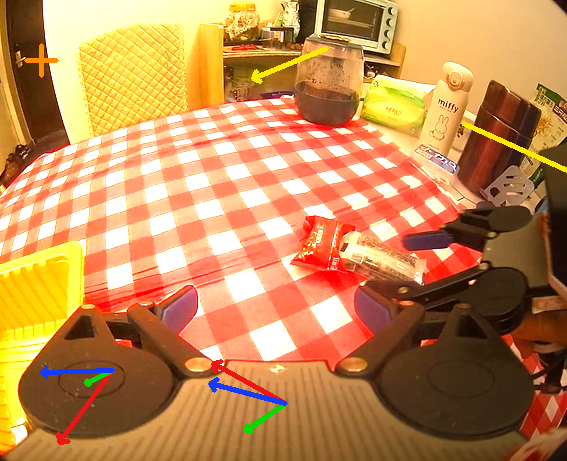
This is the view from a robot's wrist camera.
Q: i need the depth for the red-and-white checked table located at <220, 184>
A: 320 millimeters
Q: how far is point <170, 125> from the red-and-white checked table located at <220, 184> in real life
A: 218 millimeters
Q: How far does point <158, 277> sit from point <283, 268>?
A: 116 millimeters
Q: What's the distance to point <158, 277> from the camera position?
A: 222 millimeters
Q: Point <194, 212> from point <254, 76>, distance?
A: 1157 millimeters
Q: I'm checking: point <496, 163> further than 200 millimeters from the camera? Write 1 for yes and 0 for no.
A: 1
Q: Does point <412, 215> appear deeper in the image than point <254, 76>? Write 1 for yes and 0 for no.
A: 0
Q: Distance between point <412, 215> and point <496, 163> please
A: 213 millimeters
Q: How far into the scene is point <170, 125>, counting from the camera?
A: 438 millimeters
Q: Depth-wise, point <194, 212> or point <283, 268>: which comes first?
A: Point <283, 268>
